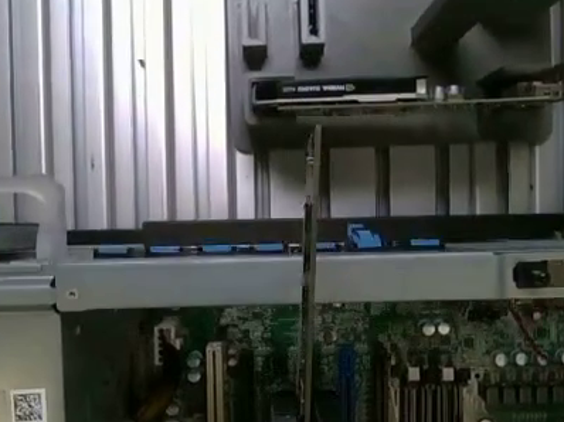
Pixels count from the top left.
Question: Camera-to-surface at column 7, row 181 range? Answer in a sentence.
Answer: From the look of it, the surface at column 7, row 181 is 227 millimetres from the camera.

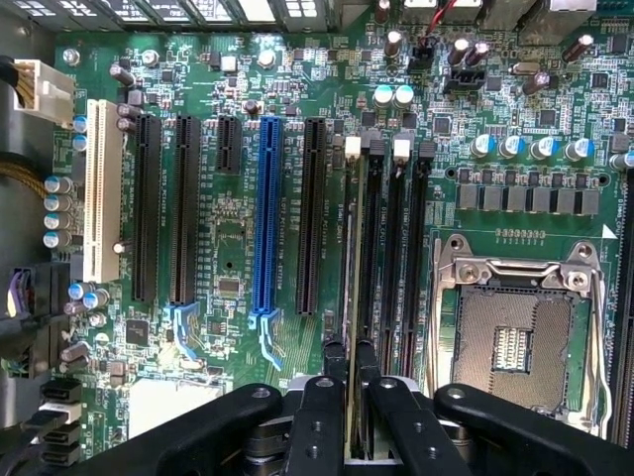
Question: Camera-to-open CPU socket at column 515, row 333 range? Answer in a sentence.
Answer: From the look of it, the open CPU socket at column 515, row 333 is 177 millimetres from the camera.

